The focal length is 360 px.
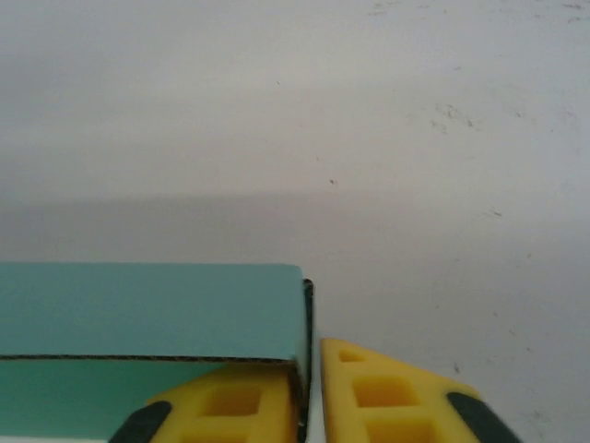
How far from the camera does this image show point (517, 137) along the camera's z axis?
241 millimetres

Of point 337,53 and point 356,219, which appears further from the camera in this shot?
point 337,53

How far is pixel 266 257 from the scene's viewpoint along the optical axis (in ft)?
0.70

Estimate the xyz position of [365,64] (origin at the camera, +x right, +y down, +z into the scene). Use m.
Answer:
(0.053, -0.120, 0.274)

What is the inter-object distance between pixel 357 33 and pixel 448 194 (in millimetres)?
156

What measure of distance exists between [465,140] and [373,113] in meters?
0.06

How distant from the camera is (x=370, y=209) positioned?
223mm

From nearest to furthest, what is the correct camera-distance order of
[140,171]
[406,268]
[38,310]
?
[38,310], [406,268], [140,171]

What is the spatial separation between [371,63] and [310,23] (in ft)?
0.22

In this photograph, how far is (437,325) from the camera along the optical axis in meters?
0.19

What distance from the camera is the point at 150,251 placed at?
21.7 centimetres

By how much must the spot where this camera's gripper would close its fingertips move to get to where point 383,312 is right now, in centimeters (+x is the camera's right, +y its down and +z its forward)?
(4.7, 1.4, 10.3)

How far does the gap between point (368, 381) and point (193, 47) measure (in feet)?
0.97

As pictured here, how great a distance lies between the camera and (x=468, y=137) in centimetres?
24.3

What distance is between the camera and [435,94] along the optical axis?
0.851 feet

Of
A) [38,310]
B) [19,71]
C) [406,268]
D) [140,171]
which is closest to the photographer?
[38,310]

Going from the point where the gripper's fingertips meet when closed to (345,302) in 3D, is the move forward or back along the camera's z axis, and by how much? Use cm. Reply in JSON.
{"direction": "forward", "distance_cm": 10.6}

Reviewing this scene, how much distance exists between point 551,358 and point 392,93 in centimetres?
19.1

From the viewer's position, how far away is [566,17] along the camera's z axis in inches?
11.28

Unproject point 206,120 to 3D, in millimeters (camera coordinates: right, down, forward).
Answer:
(-64, -72, 258)

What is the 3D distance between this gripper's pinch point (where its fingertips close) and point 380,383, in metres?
0.03

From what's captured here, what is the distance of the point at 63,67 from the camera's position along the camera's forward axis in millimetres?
287

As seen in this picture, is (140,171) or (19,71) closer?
(140,171)

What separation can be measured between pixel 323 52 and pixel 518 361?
0.806 feet

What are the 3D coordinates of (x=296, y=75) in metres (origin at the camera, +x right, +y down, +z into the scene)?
(0.000, -0.111, 0.273)

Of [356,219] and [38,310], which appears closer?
[38,310]

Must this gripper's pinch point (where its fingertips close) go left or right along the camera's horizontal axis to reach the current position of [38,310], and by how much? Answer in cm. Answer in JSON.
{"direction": "left", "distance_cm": 6.8}
